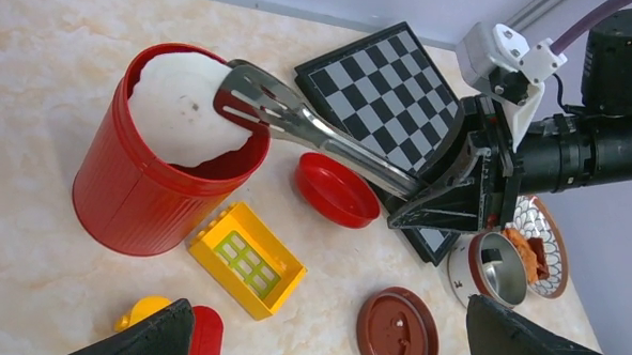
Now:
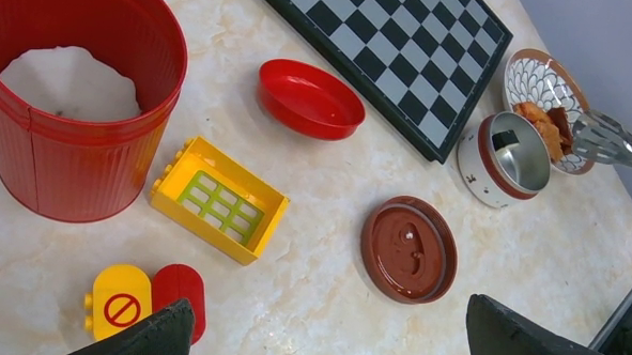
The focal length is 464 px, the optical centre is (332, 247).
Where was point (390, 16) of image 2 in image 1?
[409, 136]
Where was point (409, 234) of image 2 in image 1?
[399, 322]
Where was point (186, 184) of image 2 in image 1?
[221, 239]
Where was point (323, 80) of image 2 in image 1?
[348, 178]
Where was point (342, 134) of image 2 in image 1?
[358, 224]
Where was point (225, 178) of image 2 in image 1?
[253, 240]
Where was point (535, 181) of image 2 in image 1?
[512, 296]
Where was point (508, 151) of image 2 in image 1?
[492, 266]
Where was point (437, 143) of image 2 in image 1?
[434, 248]
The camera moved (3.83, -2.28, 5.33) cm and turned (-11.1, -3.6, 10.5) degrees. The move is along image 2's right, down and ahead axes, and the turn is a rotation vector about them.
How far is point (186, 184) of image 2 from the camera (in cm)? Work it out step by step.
Same point in image 1: (221, 239)
Lens distortion: small
Without the rotation = (221, 239) rotated by (11.1, 3.6, -10.5) degrees = (242, 167)
Shift in x = 242 − 186 = 56 px
Pixels from centre = 242 − 332 = -90 px
Depth = (focal length × move right − pixels from centre × move ahead) ÷ shift = (464 × 3.83 − (-90) × 5.33) ÷ 56 = (1777.12 − (-479.7)) ÷ 56 = 2256.82 ÷ 56 = 40.3 cm
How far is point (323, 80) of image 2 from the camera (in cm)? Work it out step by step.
Same point in image 1: (348, 178)
Lens distortion: small
Without the rotation = (348, 178) rotated by (11.1, 3.6, -10.5) degrees = (357, 78)
Shift in x = 357 − 323 = 34 px
Pixels from centre = 357 − 332 = 25 px
Depth = (focal length × move right − pixels from centre × move ahead) ÷ shift = (464 × 3.83 − 25 × 5.33) ÷ 34 = (1777.12 − 133.25) ÷ 34 = 1643.87 ÷ 34 = 48.3 cm
